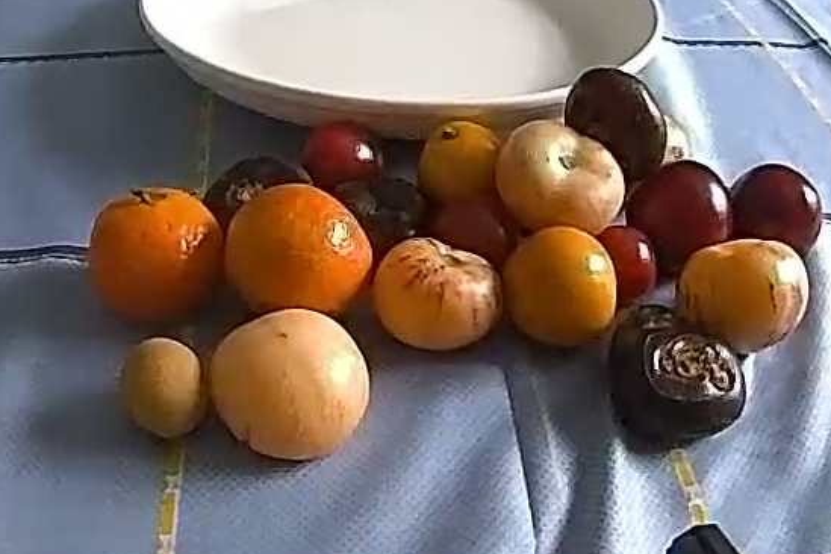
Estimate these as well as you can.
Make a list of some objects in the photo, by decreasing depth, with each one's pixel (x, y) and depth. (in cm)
- apple: [335, 155]; 34.9 cm
- orange fruit: [457, 161]; 33.0 cm
- apple: [772, 202]; 31.3 cm
- apple: [479, 224]; 31.3 cm
- apple: [683, 208]; 31.0 cm
- apple: [631, 253]; 30.5 cm
- beige round fruit: [550, 173]; 30.4 cm
- orange fruit: [155, 255]; 29.5 cm
- orange fruit: [286, 245]; 28.6 cm
- orange fruit: [560, 283]; 28.3 cm
- beige round fruit: [430, 294]; 28.2 cm
- beige round fruit: [748, 295]; 27.2 cm
- beige round fruit: [162, 380]; 26.4 cm
- beige round fruit: [291, 385]; 25.7 cm

